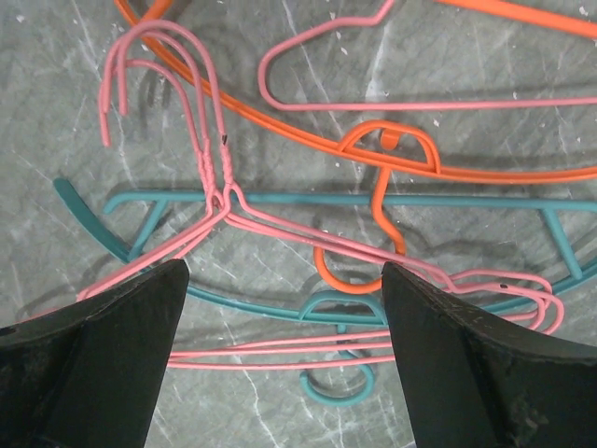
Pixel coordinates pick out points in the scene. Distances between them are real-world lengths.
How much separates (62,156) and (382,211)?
0.22m

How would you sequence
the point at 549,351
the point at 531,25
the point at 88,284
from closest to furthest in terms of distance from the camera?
the point at 549,351, the point at 531,25, the point at 88,284

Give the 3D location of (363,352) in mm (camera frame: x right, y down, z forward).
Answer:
(53, 102, 295)

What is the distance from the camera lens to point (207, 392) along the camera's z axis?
323 millimetres

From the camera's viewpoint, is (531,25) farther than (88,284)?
No

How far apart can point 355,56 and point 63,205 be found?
22.5 cm

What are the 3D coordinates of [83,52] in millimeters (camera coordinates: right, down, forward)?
(-131, -106, 221)

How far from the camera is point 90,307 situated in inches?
3.74

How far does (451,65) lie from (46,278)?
1.073 ft

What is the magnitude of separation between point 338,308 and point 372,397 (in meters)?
0.10

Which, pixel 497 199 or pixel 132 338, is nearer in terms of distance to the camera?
pixel 132 338

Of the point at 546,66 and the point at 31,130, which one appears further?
the point at 31,130

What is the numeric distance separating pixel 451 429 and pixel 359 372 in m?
0.23

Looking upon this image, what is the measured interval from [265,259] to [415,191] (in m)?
0.12

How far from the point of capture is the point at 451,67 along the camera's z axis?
0.697 ft

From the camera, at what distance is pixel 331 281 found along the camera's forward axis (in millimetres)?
248

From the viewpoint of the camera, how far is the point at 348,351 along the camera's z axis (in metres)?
0.29

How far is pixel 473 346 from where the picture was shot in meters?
0.08

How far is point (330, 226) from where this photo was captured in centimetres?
25.4

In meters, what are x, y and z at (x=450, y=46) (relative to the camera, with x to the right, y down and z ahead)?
(0.088, -0.104, 0.208)

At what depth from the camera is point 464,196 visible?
0.23 m

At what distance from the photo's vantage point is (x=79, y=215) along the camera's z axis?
0.25 m

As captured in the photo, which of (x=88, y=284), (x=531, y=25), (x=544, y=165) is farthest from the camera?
(x=88, y=284)
